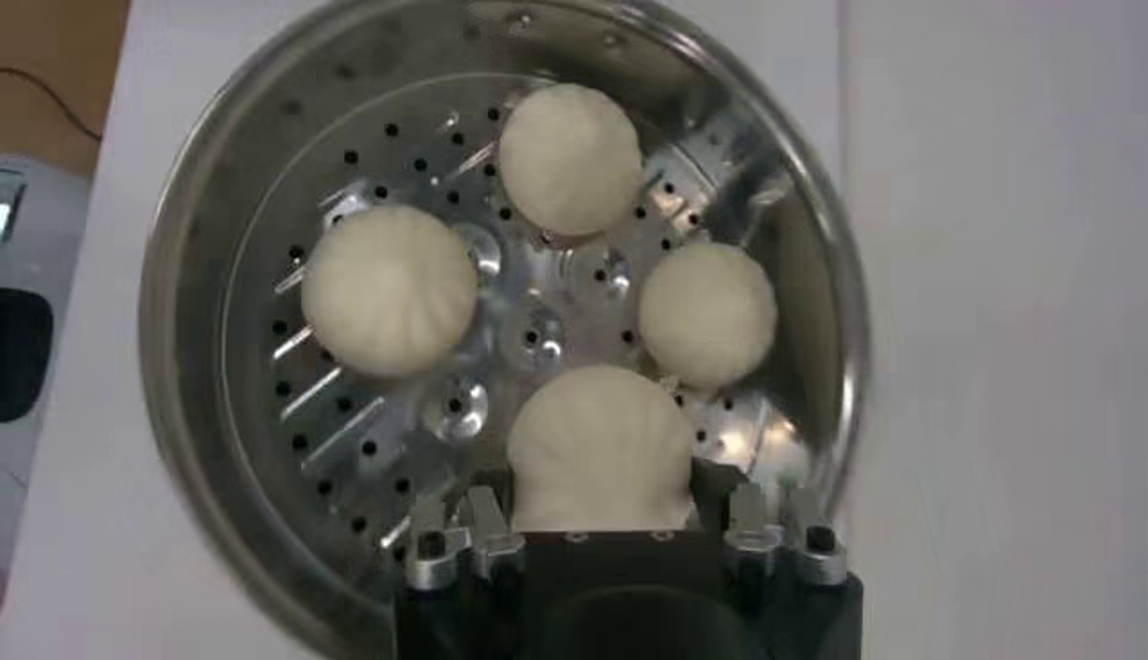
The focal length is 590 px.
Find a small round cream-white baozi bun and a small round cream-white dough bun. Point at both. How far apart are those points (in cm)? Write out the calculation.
Small round cream-white baozi bun: pixel (707, 305), depth ≈ 28.1 cm
Small round cream-white dough bun: pixel (388, 278), depth ≈ 24.2 cm
Gap in the image plane ≈ 14.0 cm
Depth gap = 28.1 − 24.2 = 3.9 cm
Straight-line distance = √(gap in the image plane² + depth gap²) = √(14.0² + 3.9²) = 14.5 cm
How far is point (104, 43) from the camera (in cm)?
106.7
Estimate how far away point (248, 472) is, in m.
0.247
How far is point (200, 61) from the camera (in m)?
0.417
